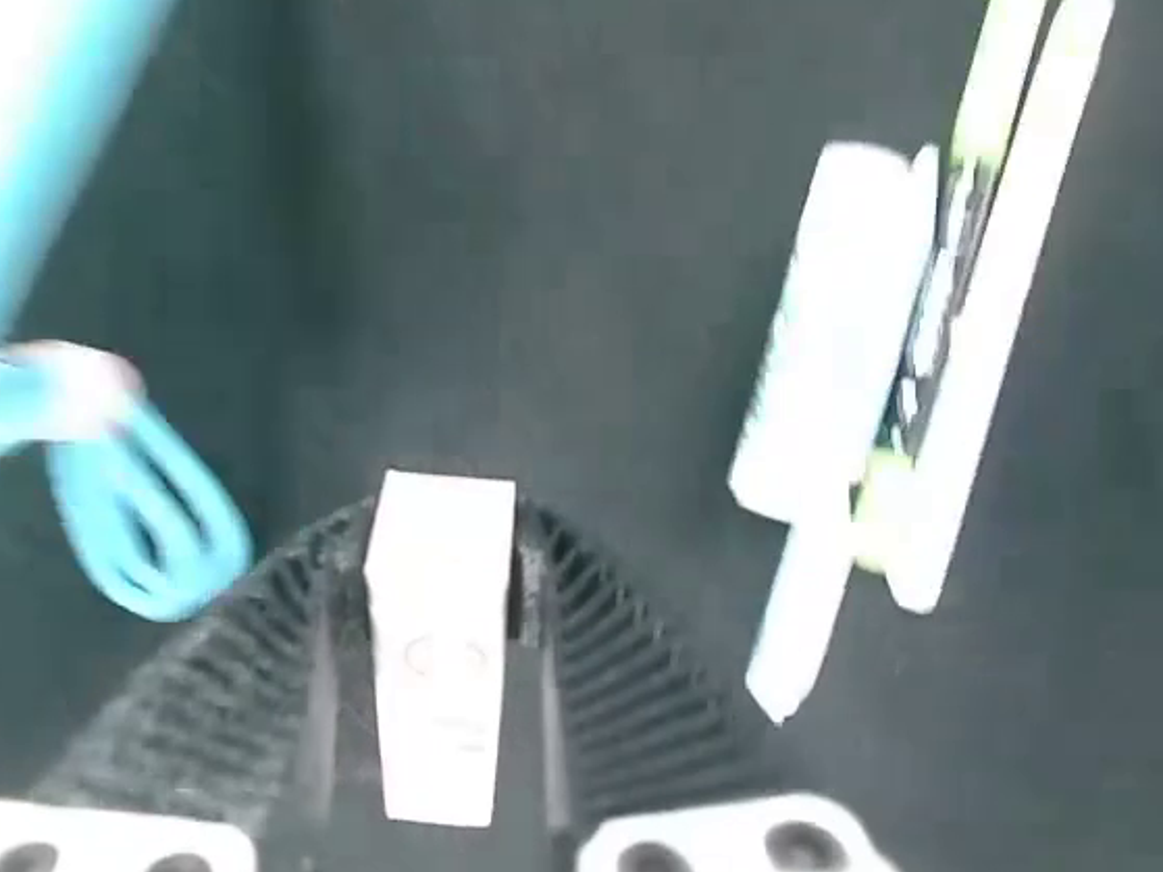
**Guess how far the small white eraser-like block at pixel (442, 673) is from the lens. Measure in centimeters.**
12.8cm

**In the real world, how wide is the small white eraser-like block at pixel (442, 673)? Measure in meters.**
0.018m

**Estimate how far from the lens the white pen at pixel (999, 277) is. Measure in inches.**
8.9in

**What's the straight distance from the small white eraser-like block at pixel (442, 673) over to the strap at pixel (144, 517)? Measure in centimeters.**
12.1cm

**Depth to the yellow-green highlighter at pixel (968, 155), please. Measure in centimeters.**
22.5cm

